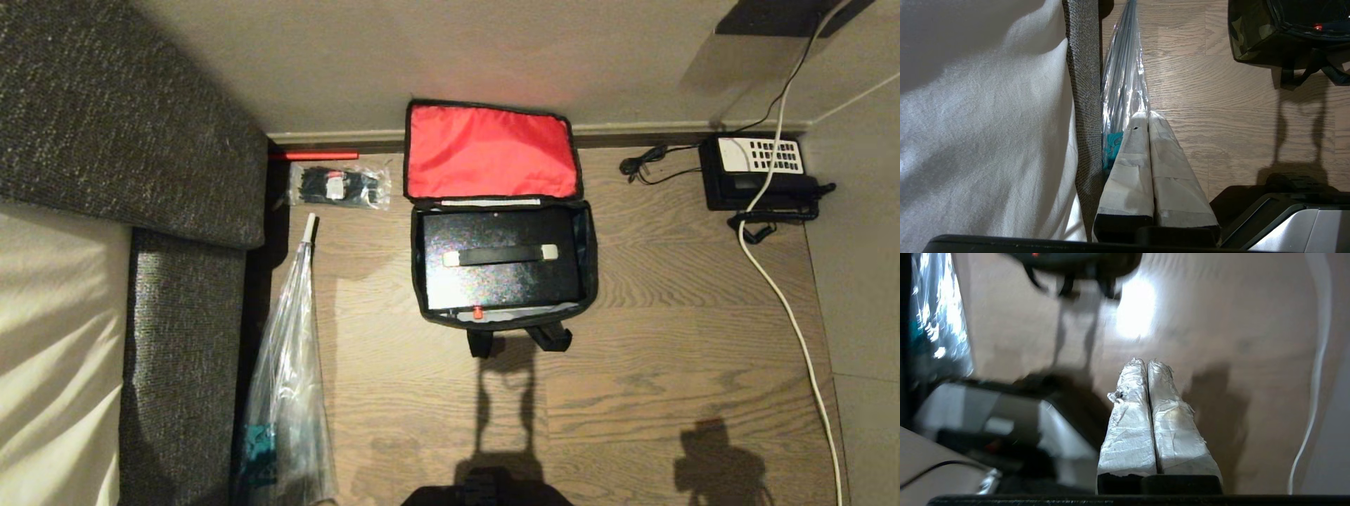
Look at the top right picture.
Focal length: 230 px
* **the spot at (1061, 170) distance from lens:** 223 millimetres
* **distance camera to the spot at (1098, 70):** 431 millimetres
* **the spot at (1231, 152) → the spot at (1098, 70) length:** 389 millimetres
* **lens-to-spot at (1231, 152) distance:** 578 millimetres
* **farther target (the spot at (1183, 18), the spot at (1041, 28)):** the spot at (1183, 18)
